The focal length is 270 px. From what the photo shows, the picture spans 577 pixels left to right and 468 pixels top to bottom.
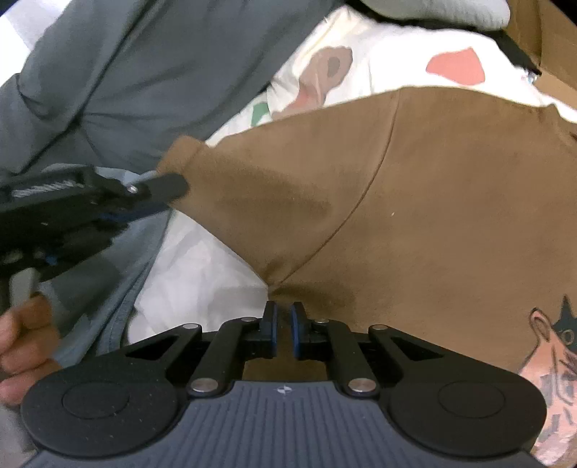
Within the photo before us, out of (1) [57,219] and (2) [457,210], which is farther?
(2) [457,210]

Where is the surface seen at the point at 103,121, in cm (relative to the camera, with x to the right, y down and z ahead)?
(-27.8, -19.1, 31.1)

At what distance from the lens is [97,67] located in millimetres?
255

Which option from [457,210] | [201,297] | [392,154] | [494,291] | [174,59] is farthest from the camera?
[174,59]

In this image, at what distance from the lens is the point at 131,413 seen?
4.1 centimetres

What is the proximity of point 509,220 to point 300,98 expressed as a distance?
11.29 inches

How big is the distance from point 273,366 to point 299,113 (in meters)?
0.258

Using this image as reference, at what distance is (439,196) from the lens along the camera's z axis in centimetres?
17.0

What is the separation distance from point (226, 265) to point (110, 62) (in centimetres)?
35.0

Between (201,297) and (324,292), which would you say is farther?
(201,297)

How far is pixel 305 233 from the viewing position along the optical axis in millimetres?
193

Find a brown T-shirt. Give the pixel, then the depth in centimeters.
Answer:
(414,198), 17.8 centimeters

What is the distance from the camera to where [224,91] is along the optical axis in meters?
0.335

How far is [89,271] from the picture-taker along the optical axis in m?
0.241

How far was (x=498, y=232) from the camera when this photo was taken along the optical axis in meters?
0.139

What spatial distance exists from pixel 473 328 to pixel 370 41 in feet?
1.111

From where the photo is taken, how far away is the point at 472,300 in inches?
5.17

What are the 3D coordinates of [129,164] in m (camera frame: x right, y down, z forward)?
(-0.239, -0.124, 0.353)
